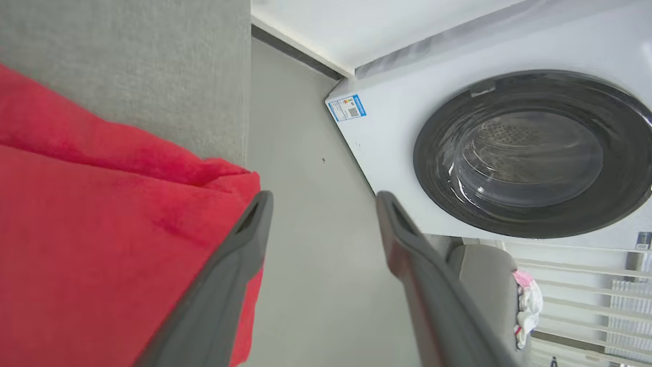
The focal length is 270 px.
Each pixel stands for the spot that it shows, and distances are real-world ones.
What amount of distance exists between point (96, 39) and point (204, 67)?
0.215 feet

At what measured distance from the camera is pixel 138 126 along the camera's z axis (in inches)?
6.08

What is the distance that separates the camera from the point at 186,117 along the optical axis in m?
0.178

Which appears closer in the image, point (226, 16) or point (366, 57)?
point (226, 16)

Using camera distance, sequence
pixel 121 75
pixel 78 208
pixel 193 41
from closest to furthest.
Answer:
pixel 78 208, pixel 121 75, pixel 193 41

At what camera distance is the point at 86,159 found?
12.6cm

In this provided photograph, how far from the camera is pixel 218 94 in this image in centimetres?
20.1

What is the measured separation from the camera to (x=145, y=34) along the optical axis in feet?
0.527

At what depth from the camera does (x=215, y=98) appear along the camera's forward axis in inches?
7.77

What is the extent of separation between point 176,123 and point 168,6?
0.083 metres

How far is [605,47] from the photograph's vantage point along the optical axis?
361mm

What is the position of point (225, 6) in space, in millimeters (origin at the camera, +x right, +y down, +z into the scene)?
(-86, -151, 217)

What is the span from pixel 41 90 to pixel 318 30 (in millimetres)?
612

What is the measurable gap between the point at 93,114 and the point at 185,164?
0.053 meters

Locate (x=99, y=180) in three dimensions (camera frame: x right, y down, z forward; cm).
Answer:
(-11.3, -0.1, 12.5)

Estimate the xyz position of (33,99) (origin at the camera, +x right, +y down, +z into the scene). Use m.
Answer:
(-0.133, -0.038, 0.109)

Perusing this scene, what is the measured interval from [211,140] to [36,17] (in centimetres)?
10.9

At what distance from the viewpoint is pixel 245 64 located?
9.11 inches

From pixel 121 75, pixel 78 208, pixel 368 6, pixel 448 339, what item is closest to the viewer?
pixel 448 339

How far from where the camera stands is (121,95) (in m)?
0.149

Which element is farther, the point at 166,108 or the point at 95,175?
the point at 166,108

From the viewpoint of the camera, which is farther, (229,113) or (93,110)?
(229,113)

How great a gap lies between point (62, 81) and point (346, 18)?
0.580 m
